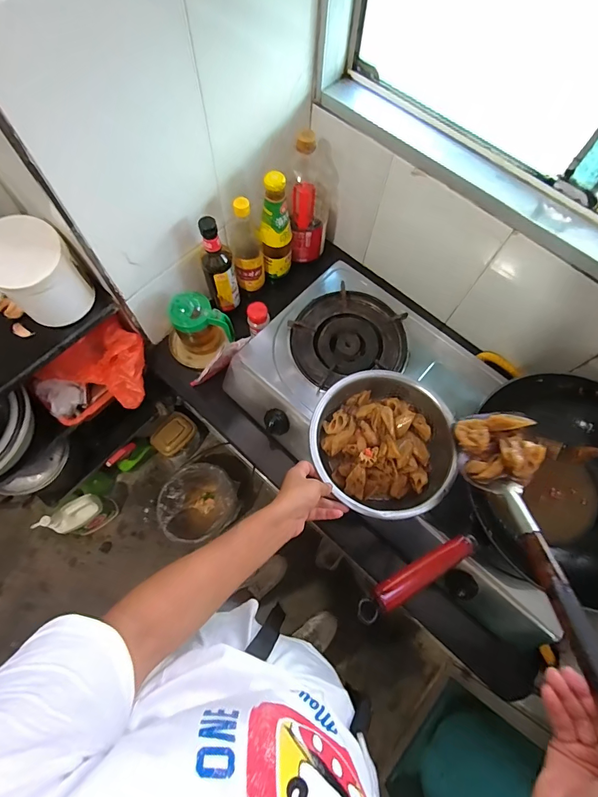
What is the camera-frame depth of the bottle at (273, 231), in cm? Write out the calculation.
Edges: (275, 170), (275, 279)
Real span parallel to the image plane ~ 22.4 cm
Span in pixels = 279 - 170 = 109 px
Focal length ~ 380 px
Depth = focal length * real span / span in pixels = 380 * 22.4 / 109 = 78.1 cm
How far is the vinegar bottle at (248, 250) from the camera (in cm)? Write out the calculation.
Edges: (235, 198), (255, 292)
Real span parallel to the image plane ~ 19.5 cm
Span in pixels = sqrt((255 - 235)**2 + (292 - 198)**2) = 96 px
Depth = focal length * real span / span in pixels = 380 * 19.5 / 96 = 77.2 cm
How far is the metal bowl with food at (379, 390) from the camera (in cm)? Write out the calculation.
Edges: (308, 449), (456, 449)
Real span parallel to the image plane ~ 24.1 cm
Span in pixels = 456 - 308 = 148 px
Depth = focal length * real span / span in pixels = 380 * 24.1 / 148 = 61.9 cm
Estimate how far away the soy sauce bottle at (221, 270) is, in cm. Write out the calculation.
Edges: (206, 216), (229, 313)
Real span parallel to the image plane ~ 19.7 cm
Span in pixels = sqrt((229 - 206)**2 + (313 - 216)**2) = 100 px
Depth = focal length * real span / span in pixels = 380 * 19.7 / 100 = 74.9 cm
